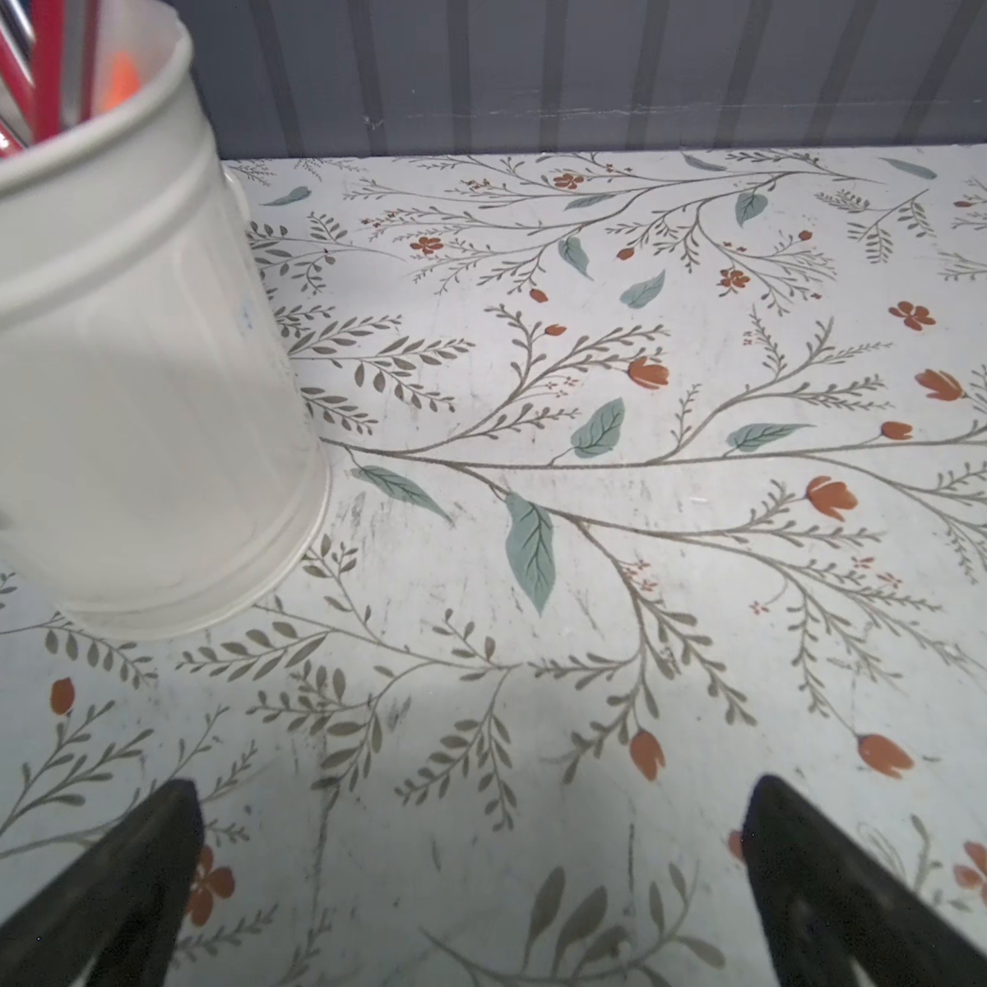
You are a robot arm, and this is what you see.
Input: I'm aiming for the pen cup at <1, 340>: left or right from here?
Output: left
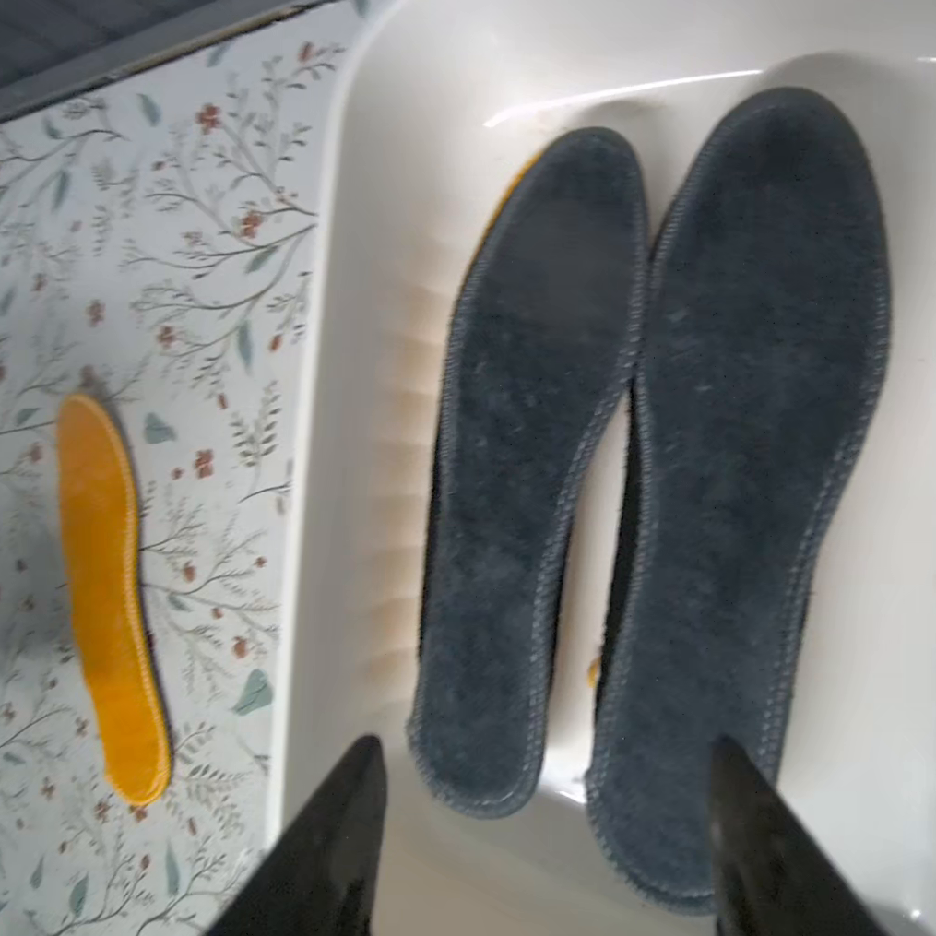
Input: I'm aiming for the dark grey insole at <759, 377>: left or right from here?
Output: right
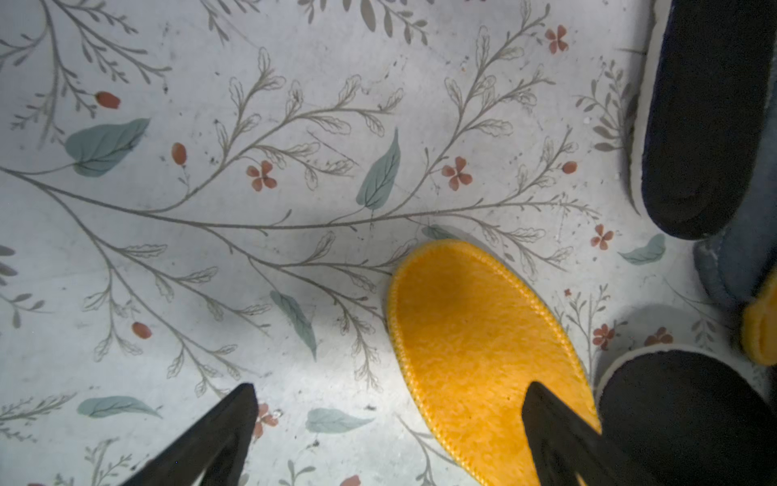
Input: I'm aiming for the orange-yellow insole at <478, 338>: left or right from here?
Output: right
